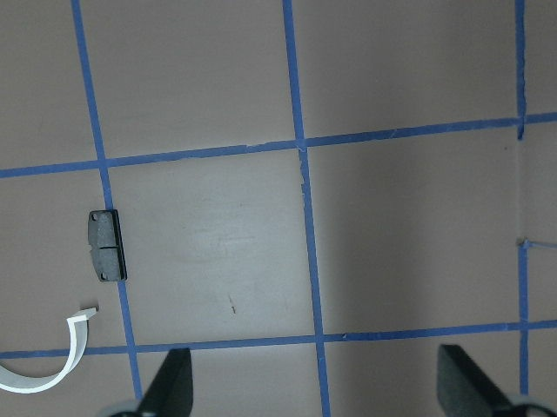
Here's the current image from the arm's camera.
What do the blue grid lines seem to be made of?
Blue tape
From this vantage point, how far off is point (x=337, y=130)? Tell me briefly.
Roughly 0.456 metres.
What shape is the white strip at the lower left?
Curved, like a hook
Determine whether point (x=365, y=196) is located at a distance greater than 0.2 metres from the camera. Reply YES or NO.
YES
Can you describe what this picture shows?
A flat grey-brown surface is marked with a grid of blue lines, with a small dark rectangular object and a curved white strip on the left and dark gripper fingers at the bottom edge.
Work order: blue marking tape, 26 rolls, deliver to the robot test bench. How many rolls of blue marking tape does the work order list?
26 rolls
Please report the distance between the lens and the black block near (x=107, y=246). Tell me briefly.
That's 0.490 metres.
